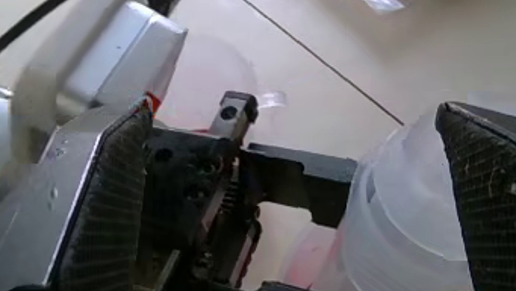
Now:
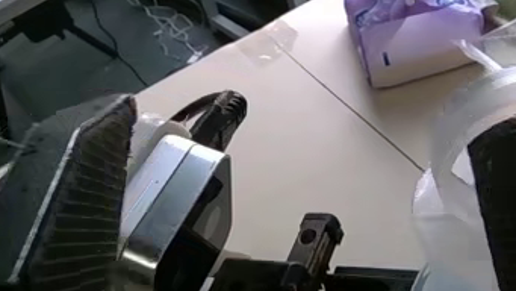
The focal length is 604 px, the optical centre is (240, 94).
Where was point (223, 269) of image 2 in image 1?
moved
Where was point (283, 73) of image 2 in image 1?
out of view
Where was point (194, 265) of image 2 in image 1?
moved
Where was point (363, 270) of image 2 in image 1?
moved
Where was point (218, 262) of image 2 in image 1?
moved
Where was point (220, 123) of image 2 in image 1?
moved
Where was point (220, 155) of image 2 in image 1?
moved
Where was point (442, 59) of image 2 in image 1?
out of view
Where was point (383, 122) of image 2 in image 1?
out of view
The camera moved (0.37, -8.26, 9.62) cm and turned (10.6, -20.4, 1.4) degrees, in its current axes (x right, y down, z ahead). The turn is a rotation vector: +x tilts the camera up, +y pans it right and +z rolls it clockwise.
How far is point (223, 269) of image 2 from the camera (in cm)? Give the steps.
Match in image 1: it moved, so can't triangulate
Depth ≈ 18.2 cm
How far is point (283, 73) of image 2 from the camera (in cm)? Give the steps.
Match in image 1: out of view, so can't triangulate
Depth ≈ 56.9 cm
